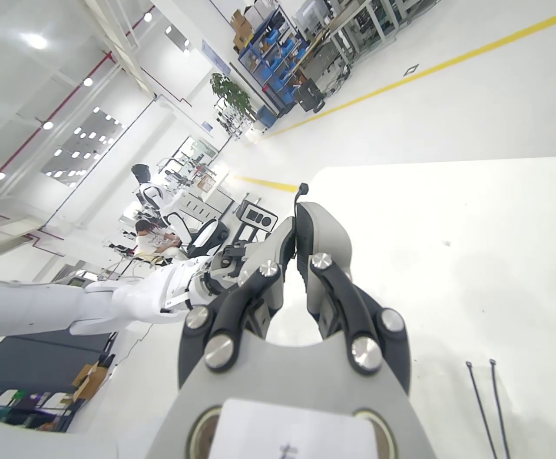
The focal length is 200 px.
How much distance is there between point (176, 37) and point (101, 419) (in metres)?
7.622

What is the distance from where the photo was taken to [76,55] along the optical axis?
4230 millimetres

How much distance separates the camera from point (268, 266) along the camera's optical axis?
85 mm

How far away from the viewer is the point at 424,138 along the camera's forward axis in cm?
140.5

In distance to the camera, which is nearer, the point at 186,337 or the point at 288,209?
the point at 186,337

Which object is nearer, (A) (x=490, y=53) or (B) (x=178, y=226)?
(A) (x=490, y=53)

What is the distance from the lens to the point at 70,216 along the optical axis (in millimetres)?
4778

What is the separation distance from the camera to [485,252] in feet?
0.924

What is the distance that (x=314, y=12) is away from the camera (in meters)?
3.079

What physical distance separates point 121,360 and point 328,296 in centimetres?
465.1

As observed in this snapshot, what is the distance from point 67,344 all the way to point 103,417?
1.567 meters

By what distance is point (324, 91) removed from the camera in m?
3.461

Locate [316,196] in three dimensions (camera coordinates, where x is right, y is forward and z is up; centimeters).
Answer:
(7.5, 67.9, 6.3)

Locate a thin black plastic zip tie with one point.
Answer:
[302,188]

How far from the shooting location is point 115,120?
17.279 ft

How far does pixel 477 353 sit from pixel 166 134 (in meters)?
7.186

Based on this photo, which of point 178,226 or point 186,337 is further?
point 178,226

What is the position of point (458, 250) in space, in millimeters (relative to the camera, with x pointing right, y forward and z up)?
(259, 306, -56)
